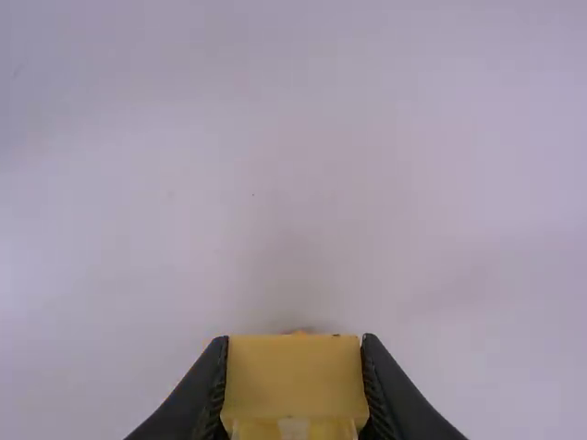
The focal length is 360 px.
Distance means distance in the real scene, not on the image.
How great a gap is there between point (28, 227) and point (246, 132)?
5.22 inches

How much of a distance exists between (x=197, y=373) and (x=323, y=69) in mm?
184

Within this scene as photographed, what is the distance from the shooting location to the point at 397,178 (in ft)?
0.681

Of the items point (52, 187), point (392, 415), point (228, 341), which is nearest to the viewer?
point (392, 415)

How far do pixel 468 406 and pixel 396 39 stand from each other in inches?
8.50

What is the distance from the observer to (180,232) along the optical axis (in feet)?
0.665

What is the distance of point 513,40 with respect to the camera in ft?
0.700

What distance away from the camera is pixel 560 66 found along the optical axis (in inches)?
8.41

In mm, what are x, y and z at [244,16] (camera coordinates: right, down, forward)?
(-28, -117, 208)

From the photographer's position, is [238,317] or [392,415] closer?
[392,415]

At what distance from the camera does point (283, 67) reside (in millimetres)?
208

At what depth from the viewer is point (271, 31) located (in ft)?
0.684

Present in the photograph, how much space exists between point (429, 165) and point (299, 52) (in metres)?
0.099

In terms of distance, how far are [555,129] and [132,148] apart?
0.805 feet

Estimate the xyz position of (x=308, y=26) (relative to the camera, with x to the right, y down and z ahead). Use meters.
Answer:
(0.009, -0.112, 0.209)

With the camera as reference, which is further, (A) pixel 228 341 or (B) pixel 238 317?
(B) pixel 238 317

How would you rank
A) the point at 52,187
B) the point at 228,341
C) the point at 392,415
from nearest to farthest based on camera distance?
the point at 392,415 → the point at 228,341 → the point at 52,187

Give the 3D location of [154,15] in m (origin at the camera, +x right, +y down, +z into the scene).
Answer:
(-0.079, -0.117, 0.206)

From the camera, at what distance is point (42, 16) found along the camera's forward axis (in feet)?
0.671

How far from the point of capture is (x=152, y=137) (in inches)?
8.03

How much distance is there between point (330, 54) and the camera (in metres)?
0.209

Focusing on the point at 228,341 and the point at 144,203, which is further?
the point at 144,203

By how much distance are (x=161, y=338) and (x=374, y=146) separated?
0.531 feet
